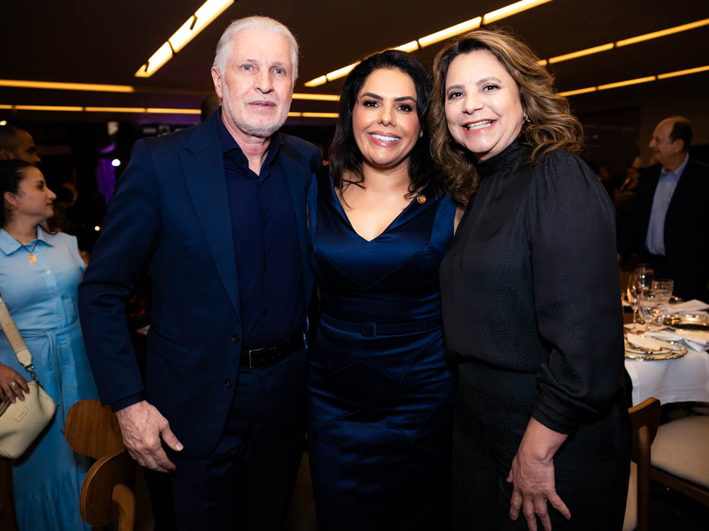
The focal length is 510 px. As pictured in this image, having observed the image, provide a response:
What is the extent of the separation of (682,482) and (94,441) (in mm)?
2257

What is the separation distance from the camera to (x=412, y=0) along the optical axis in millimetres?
5176

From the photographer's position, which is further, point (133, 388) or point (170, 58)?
point (170, 58)

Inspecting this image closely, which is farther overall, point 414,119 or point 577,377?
point 414,119

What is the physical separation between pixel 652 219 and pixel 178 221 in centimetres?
436

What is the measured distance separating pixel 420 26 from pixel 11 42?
484 centimetres

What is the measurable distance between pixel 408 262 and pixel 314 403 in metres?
0.64

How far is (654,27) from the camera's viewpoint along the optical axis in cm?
635

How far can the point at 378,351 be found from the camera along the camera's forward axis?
1.82 meters

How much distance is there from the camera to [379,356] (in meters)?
1.81

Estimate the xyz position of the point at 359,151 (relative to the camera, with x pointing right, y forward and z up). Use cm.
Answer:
(2, 210, 47)

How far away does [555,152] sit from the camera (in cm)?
128

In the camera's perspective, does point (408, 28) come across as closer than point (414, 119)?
No

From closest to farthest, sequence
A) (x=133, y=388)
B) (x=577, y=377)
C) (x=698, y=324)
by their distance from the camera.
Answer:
(x=577, y=377) < (x=133, y=388) < (x=698, y=324)

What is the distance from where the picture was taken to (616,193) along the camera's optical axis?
9.93 metres

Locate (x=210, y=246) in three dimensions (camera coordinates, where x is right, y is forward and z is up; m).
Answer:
(-0.43, 1.53, 0.06)

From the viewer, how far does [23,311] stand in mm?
2245

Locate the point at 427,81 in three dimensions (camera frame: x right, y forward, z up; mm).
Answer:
(278, 1941, 700)

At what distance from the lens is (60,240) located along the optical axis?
2466mm

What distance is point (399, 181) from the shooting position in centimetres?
201

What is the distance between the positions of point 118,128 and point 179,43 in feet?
25.5

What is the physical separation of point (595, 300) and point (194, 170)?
1173 mm

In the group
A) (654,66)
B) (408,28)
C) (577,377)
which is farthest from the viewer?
(654,66)
